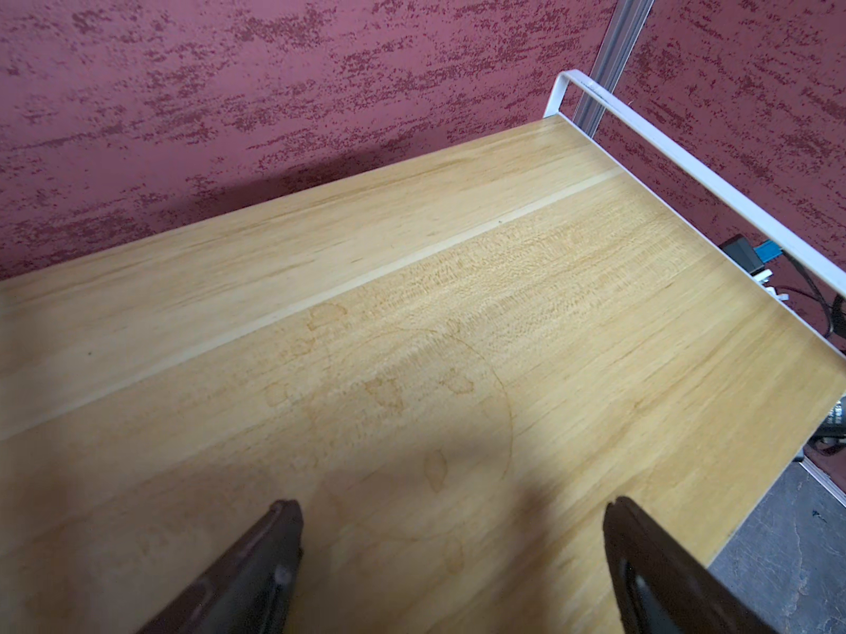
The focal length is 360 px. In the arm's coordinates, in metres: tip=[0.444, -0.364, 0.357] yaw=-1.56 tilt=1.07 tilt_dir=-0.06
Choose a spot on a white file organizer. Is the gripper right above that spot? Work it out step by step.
White file organizer: at (793, 245)
Where the gripper would land: (448, 521)
Offset right in the image ≈ 0.150 m
Offset up in the image ≈ 0.099 m
Image right, in the arm's axes = (cos(yaw), sin(yaw)) = (cos(-1.56), sin(-1.56)) = (0.011, -1.000)
Image up, in the arm's axes = (-sin(yaw), cos(yaw)) = (1.000, 0.011)
Move = offset right × image right + offset up × image up = 0.150 × (0.011, -1.000) + 0.099 × (1.000, 0.011) = (0.101, -0.149) m
New position = tip + move = (0.444, -0.364) + (0.101, -0.149) = (0.545, -0.513) m
Distance to move = √(0.101² + (-0.149)²) = 0.180 m
Lined up (within 0.02 m)? 0.180 ≥ 0.02, so no
